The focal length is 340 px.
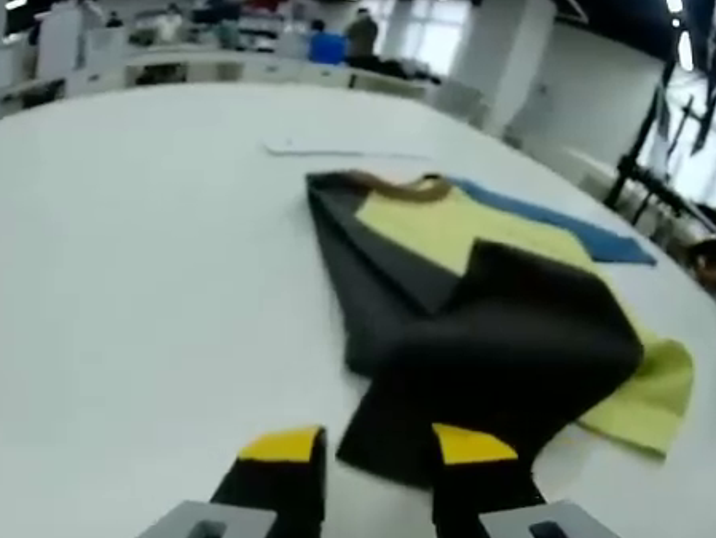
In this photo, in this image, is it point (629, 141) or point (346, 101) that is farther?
point (629, 141)

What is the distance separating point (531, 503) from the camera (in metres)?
0.058

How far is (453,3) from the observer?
396.1 centimetres

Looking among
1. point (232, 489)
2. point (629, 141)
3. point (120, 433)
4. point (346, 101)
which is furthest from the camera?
point (629, 141)

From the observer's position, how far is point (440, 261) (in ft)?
0.783

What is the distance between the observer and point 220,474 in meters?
0.100

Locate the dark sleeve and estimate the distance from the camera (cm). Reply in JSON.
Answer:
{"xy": [488, 366], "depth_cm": 11.5}

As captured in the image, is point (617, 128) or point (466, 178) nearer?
point (466, 178)

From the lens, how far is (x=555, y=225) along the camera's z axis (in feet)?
1.271

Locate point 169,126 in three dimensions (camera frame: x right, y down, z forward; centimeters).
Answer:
(-26.8, -20.4, 39.9)

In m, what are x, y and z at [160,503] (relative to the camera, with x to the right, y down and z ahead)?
(-0.072, 0.081, 0.083)

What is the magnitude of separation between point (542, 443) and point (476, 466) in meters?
0.063

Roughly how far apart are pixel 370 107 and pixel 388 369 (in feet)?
2.504

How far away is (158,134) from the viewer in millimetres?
365

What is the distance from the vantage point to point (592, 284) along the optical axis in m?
0.130

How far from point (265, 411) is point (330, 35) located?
274.2cm

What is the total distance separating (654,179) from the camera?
0.601 metres

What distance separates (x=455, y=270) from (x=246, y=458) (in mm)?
188
